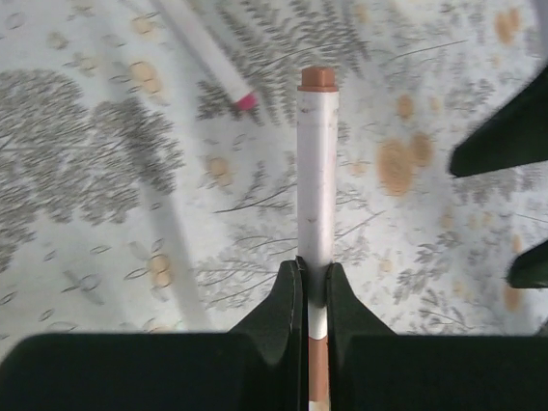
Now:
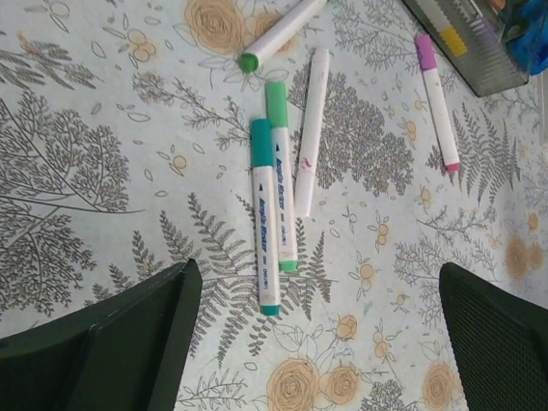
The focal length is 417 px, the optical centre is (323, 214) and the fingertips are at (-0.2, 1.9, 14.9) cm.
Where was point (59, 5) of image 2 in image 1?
out of view
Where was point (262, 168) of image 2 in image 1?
out of view
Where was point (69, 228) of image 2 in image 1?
out of view
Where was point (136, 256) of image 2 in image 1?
out of view
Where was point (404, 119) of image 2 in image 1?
[122, 63]
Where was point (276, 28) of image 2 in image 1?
out of view
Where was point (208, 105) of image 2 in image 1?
out of view
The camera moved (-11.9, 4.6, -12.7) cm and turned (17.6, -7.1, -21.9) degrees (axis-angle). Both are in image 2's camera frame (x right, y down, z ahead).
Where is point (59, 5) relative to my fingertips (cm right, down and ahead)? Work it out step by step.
Same point in image 1: out of view, so can't triangulate
Depth by eye ≈ 20.8 cm
Right of the camera ≈ -13.4 cm
Down from the camera ≈ -10.6 cm
Offset = (right, down, depth) - fingertips = (-13.4, -10.6, 20.8) - (-0.2, 1.9, 14.9) = (-13.2, -12.5, 5.9) cm
Is that point where the fingertips would close? no
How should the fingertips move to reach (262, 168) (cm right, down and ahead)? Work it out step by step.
Same point in image 1: out of view, so can't triangulate
Depth by eye ≈ 25.8 cm
Right of the camera = (x - centre x) * depth / focal length = (262 - 323) * 25.8 / 417 = -3.8 cm
Down from the camera = (y - centre y) * depth / focal length = (168 - 214) * 25.8 / 417 = -2.8 cm
Offset = (right, down, depth) - fingertips = (-3.8, -2.8, 25.8) - (-0.2, 1.9, 14.9) = (-3.6, -4.7, 10.9) cm
Is that point where the fingertips would close? no
